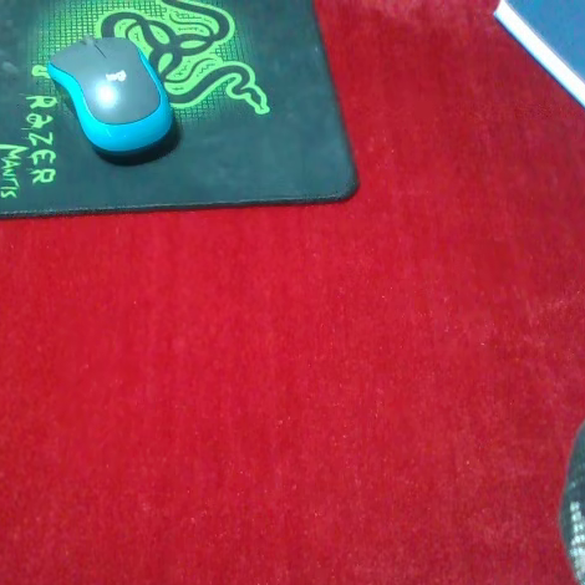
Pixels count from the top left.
Q1. In this image, is the mouse located at (113,87) less than 50 centimeters from the tips of the fingers? Return a boolean.
A1. True

